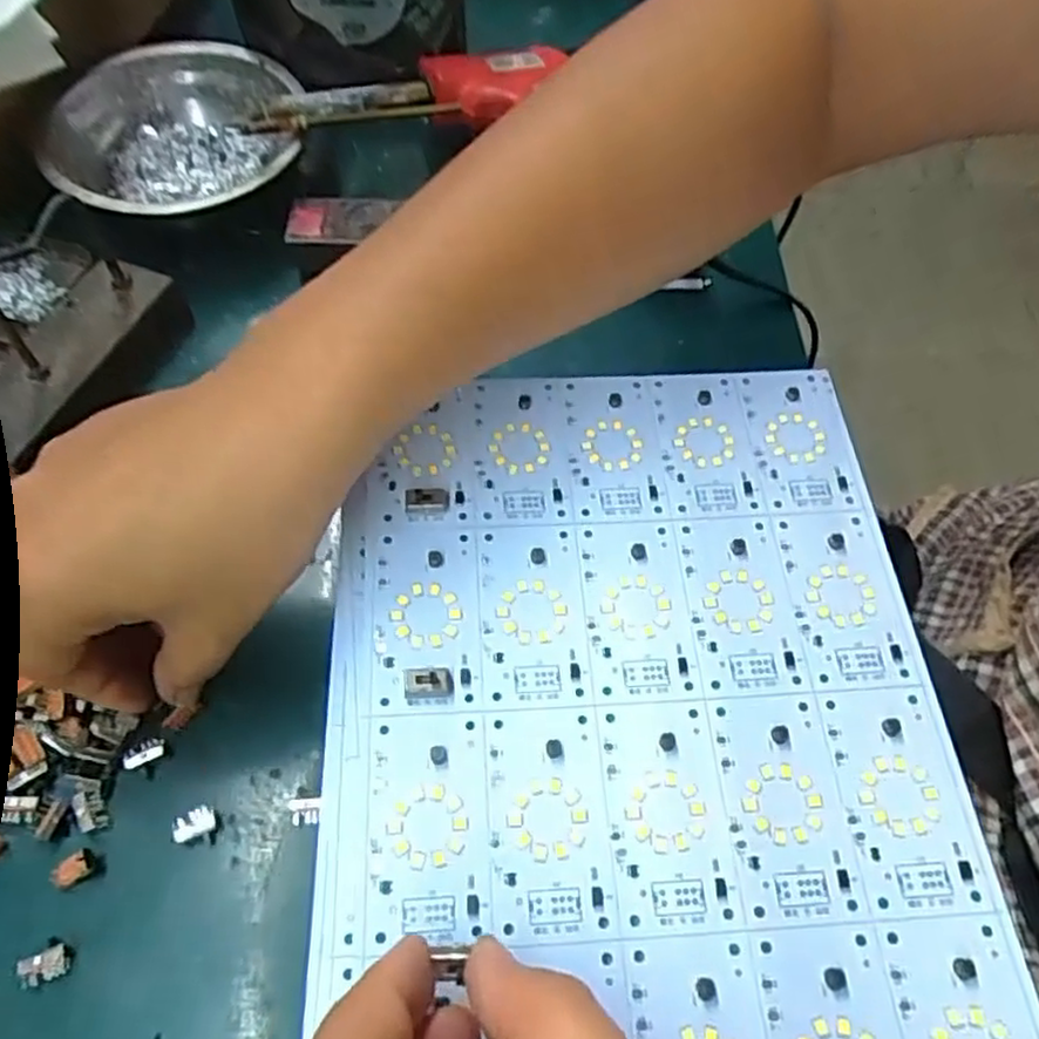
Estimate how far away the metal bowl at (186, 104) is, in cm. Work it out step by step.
Endpoints: (36, 146), (301, 145)
Physical size ≈ 13.3 cm
Apparent size = √((301 − 36)² + (146 − 145)²) = 265 px
Focal length ≈ 810 px
Depth = focal length × physical size ÷ apparent size = 810 × 13.3 ÷ 265 = 40.7 cm
